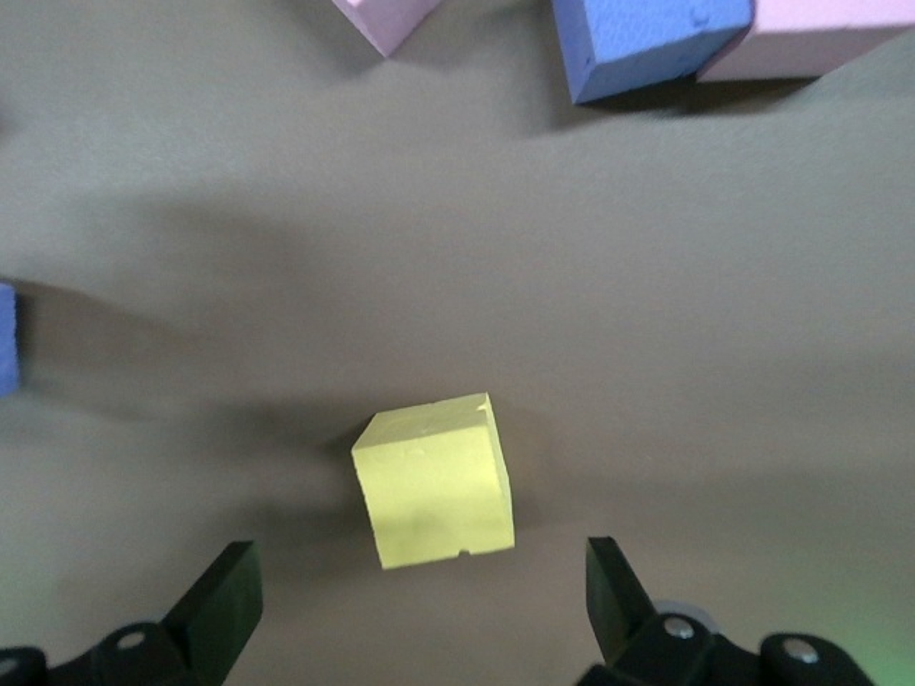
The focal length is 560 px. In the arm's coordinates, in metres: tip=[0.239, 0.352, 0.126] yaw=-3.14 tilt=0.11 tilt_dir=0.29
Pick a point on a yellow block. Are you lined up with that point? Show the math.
Yellow block: pixel (435, 479)
Spot straight below the gripper: (452, 459)
Gap right in the picture ≈ -0.008 m
Gap up in the picture ≈ -0.009 m
Picture right, in the arm's axes = (cos(yaw), sin(yaw)) = (cos(-3.14), sin(-3.14)) = (-1.000, -0.002)
Picture up, in the arm's axes = (-sin(yaw), cos(yaw)) = (0.002, -1.000)
Move = gap right · picture right + gap up · picture up = -0.008 · (-1.000, -0.002) + (-0.009) · (0.002, -1.000) = (0.008, 0.009) m
New position = tip + move = (0.239, 0.352) + (0.008, 0.009) = (0.247, 0.361) m
Distance to move = √(0.008² + 0.009²) = 0.012 m
Lined up (within 0.02 m)? 0.012 < 0.02, so yes
